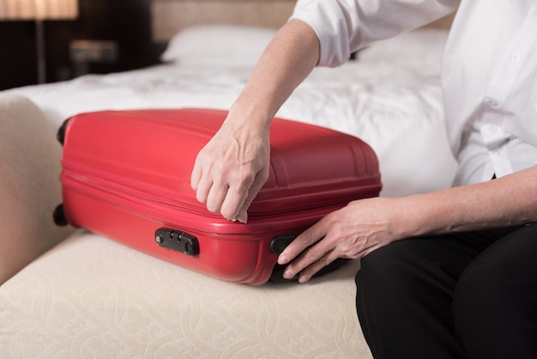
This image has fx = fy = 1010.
Between the white pillow at (218, 45) and the suitcase combination lock at (177, 241), which is further from where the shot was taken?
A. the white pillow B. the suitcase combination lock
A

What's the depth of the red suitcase at (164, 202) in this frame?
A. 149 centimeters B. 49 centimeters C. 85 centimeters D. 259 centimeters
A

How distant is the suitcase combination lock at (177, 241) from the white pillow at (218, 45)?
A. 422 centimeters B. 109 centimeters C. 215 centimeters
C

